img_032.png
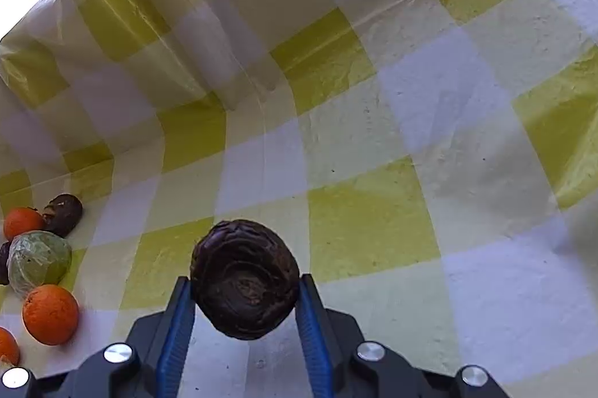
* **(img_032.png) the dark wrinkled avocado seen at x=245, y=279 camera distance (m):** 0.114
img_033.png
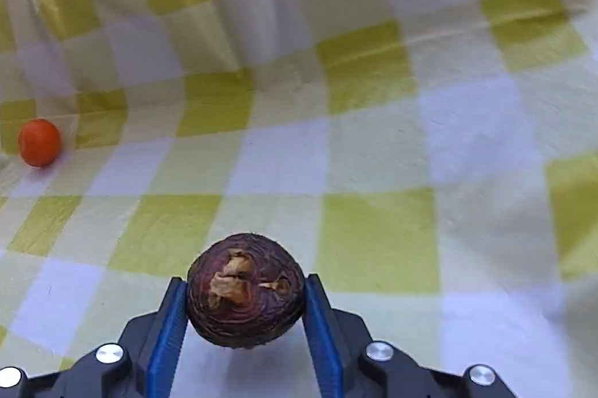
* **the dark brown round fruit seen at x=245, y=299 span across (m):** 0.038
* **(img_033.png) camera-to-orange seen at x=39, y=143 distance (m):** 0.273
